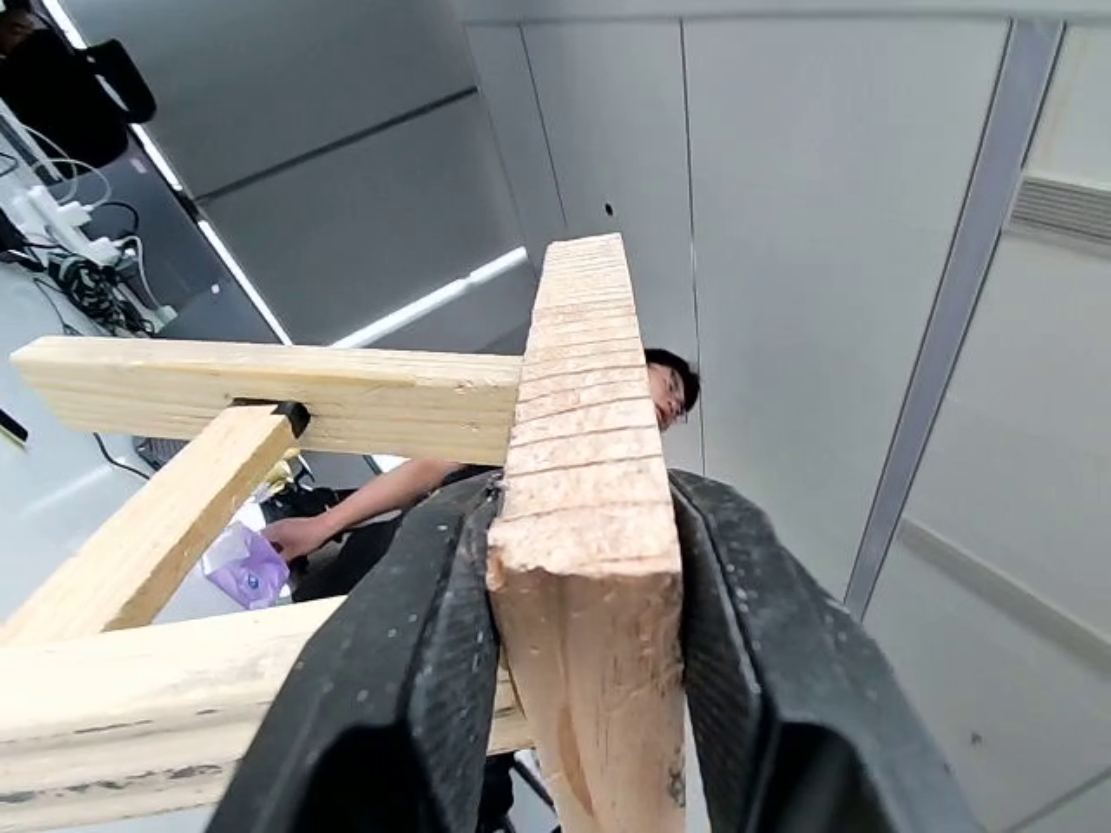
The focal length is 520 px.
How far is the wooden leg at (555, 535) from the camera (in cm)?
7.3
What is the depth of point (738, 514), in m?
0.072
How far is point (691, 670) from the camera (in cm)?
7.5
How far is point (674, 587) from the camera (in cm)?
6.9
